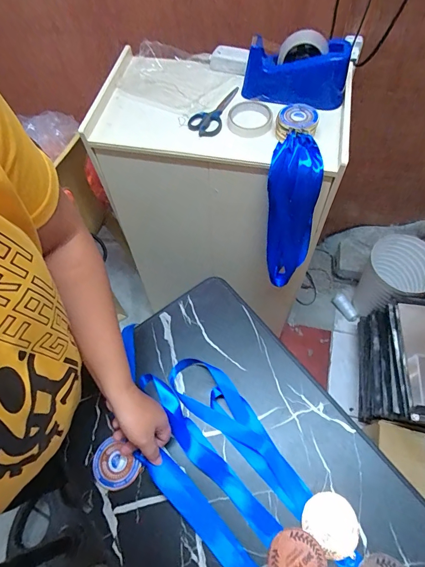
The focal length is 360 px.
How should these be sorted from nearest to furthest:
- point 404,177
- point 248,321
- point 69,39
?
point 248,321 → point 69,39 → point 404,177

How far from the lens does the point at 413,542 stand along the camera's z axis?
484 mm

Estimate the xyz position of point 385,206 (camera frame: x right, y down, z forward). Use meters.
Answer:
(0.669, -0.298, 1.380)

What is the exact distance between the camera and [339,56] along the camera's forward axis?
0.71m

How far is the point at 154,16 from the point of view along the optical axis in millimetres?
1033

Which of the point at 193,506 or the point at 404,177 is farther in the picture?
the point at 404,177

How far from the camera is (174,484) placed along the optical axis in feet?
1.67

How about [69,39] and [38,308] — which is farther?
[69,39]

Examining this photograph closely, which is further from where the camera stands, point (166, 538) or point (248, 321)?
point (248, 321)

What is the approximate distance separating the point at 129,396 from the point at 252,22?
3.444 ft

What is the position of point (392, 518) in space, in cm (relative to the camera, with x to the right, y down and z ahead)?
(25.3, 32.9, 50.0)

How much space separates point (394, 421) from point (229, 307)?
0.73 metres

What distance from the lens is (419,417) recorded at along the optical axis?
3.051 ft

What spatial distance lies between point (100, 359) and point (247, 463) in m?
0.28

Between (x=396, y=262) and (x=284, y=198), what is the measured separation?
23.84 inches

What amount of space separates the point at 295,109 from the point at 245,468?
0.66 m

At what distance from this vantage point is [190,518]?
1.625 feet

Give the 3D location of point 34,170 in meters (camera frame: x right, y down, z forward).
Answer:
(-0.170, -0.107, 0.339)

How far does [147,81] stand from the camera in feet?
2.79

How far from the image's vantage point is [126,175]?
2.937ft

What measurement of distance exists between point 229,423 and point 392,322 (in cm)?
74.8

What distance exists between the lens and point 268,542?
493 millimetres

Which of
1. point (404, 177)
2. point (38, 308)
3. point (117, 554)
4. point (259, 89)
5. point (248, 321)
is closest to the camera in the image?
point (38, 308)
